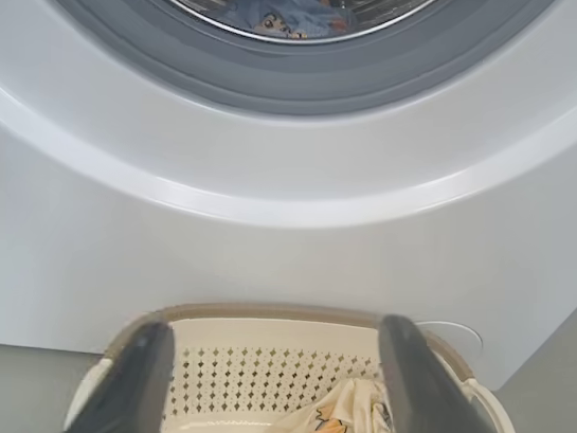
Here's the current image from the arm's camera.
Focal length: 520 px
Prompt: how much further is the spot at pixel x=301, y=345 than the spot at pixel x=289, y=178 from the cam
Response: ~88 millimeters

Prompt: Compare the spot at pixel x=557, y=100 with the spot at pixel x=58, y=401: which one is closer to the camera?
Response: The spot at pixel x=557, y=100

Prompt: Does the gap between the lens and the spot at pixel x=456, y=256 exceed 500 millimeters?
Response: No

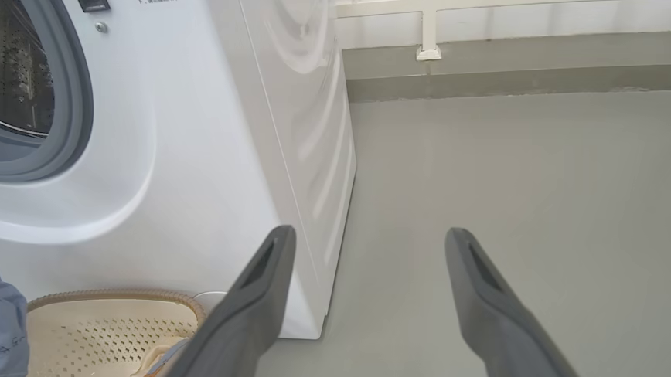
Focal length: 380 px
Prompt: how much further is the spot at pixel x=377, y=324 than the spot at pixel x=295, y=127 from the cam
Response: ~126 millimeters

Prompt: Compare the spot at pixel x=488, y=324 with the spot at pixel x=257, y=99: which one is closer to the camera?
Response: The spot at pixel x=488, y=324

Prompt: Does the gap between the lens and the spot at pixel x=114, y=1 exceed 100 millimeters?
Response: Yes

